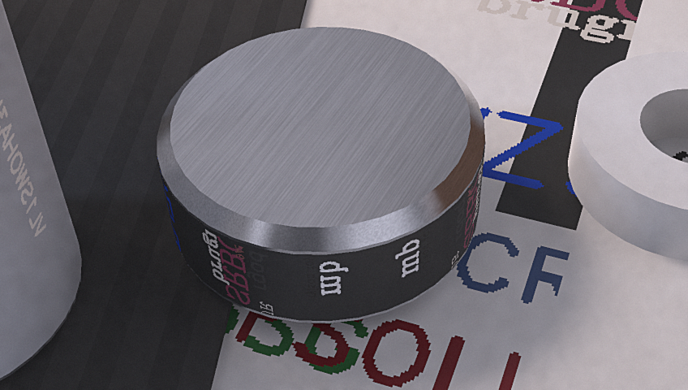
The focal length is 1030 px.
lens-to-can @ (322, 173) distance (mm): 250
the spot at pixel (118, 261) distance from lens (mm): 278
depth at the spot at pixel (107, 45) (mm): 345
